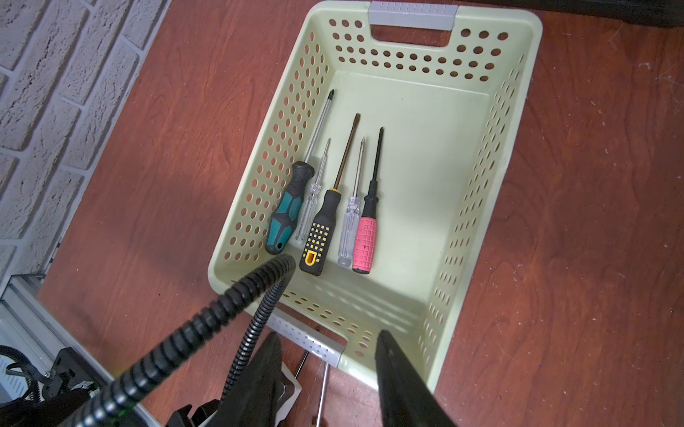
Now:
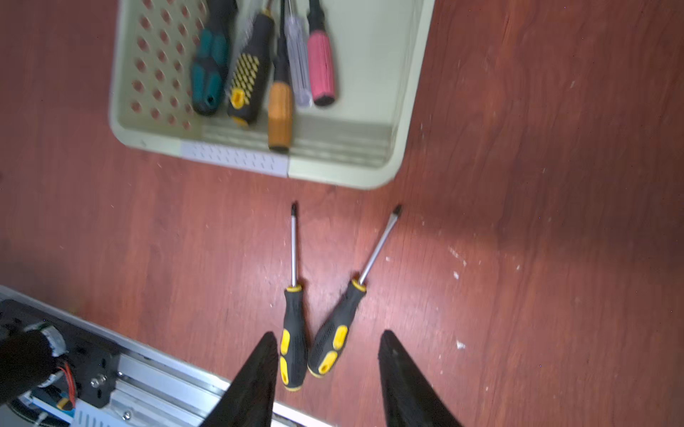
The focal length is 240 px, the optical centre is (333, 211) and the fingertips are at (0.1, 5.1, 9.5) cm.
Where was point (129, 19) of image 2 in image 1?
[243, 187]
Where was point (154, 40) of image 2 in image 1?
[251, 205]
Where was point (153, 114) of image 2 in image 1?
[236, 257]
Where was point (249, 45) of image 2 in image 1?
[319, 213]
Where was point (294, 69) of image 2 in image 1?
[345, 237]
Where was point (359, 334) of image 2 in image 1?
out of view
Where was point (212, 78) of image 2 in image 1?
[285, 230]
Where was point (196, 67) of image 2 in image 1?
[275, 220]
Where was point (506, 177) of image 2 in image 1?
[528, 386]
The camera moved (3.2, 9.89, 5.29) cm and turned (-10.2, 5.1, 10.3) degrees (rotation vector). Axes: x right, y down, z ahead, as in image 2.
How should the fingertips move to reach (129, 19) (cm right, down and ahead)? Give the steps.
Same point in image 1: (243, 187)
Lens distortion: small
Without the rotation = (243, 187) rotated by (10.2, -5.1, -10.3) degrees = (208, 161)
Disparity in y = 161 - 19 = 142 px
Pixels from centre = 161 - 211 = -50 px
Depth = (focal length × move down - pixels from centre × move ahead) / disparity = (240 × 9.89 - (-50) × 5.29) / 142 = (2373.6 - (-264.5)) / 142 = 2638.1 / 142 = 18.6 cm
Right of the camera ≈ -15.9 cm
Down from the camera ≈ -13.9 cm
From the fingertips = (right, down, depth) - fingertips = (-15.9, -13.9, 18.6) - (0.1, 5.1, 9.5) = (-16.0, -19.0, 9.1) cm
Between the fingers? no
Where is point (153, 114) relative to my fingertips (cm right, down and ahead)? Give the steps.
Same point in image 1: (236, 257)
Lens distortion: small, but non-square pixels can throw off triangulation
Estimated depth ≈ 20.7 cm
Right of the camera ≈ -15.6 cm
Down from the camera ≈ -7.8 cm
From the fingertips = (right, down, depth) - fingertips = (-15.6, -7.8, 20.7) - (0.1, 5.1, 9.5) = (-15.7, -12.9, 11.2) cm
Between the fingers? no
